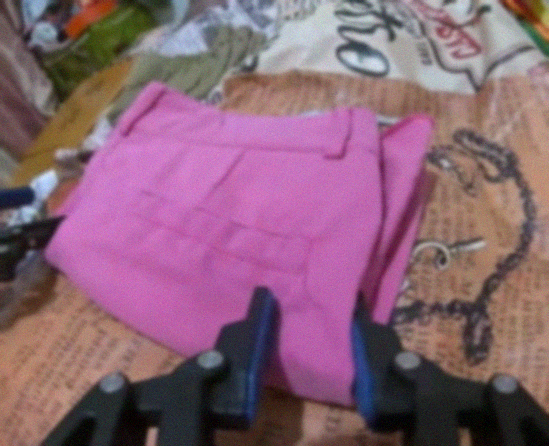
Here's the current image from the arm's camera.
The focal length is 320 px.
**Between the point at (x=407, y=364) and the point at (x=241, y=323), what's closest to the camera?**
the point at (x=407, y=364)

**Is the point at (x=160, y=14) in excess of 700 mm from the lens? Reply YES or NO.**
YES

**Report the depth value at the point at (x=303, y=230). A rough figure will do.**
about 134 mm

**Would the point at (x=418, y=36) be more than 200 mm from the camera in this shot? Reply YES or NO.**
YES

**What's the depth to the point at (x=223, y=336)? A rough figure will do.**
about 88 mm

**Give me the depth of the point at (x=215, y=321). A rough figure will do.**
about 120 mm

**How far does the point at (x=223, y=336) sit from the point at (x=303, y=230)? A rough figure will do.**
about 61 mm

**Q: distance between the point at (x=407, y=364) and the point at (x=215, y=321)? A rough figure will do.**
about 75 mm

